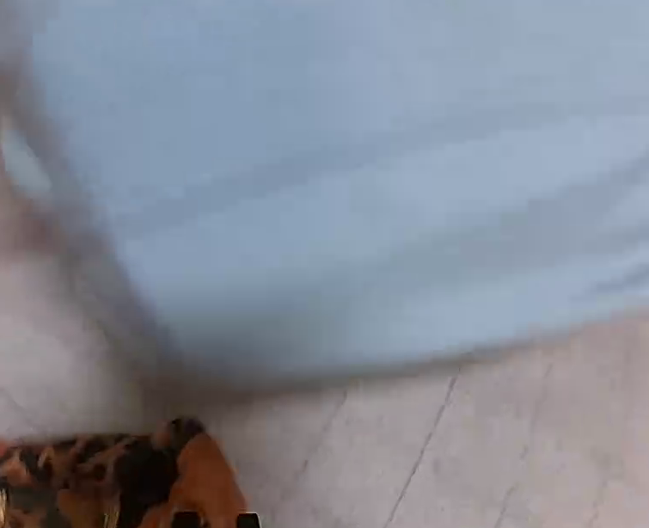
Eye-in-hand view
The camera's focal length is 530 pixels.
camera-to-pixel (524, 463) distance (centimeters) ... 16.7
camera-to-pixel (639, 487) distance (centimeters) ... 16.1
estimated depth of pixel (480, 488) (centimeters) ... 16.0
